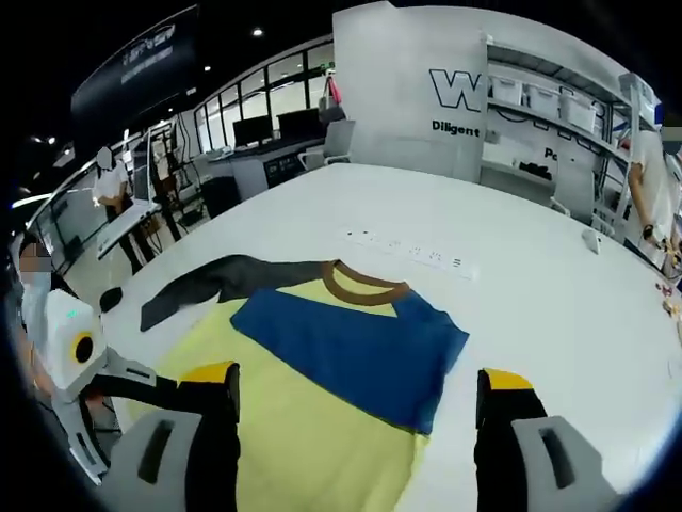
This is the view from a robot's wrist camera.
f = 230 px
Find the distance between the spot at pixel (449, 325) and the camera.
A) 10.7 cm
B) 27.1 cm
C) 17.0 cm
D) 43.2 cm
B)
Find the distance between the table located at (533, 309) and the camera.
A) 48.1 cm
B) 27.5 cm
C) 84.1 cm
B)
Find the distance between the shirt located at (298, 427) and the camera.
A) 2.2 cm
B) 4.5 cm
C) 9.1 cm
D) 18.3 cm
D)
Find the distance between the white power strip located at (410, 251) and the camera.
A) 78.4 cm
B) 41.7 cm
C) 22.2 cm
B)
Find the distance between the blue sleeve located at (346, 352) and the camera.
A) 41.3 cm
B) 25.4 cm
B)
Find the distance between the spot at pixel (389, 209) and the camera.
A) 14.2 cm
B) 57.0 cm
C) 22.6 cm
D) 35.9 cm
B)
